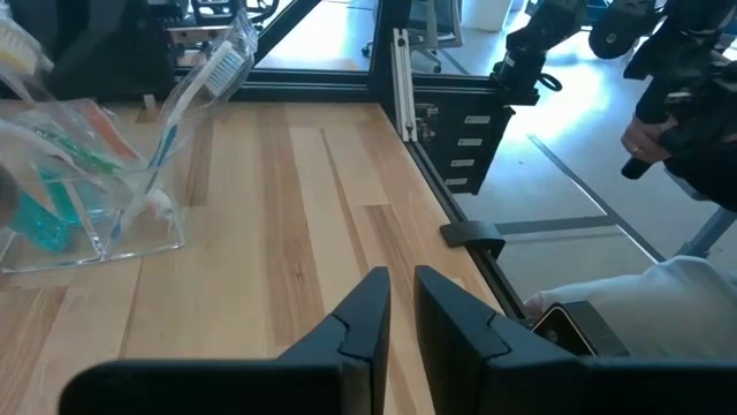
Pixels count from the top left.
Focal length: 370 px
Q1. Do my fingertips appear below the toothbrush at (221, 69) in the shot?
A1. Yes.

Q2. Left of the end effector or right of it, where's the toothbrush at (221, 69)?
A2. Left.

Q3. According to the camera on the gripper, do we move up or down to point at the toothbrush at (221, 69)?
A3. Up.

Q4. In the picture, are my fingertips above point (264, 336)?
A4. Yes.

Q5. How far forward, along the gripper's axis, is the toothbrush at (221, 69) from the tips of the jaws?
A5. 13.4 cm.

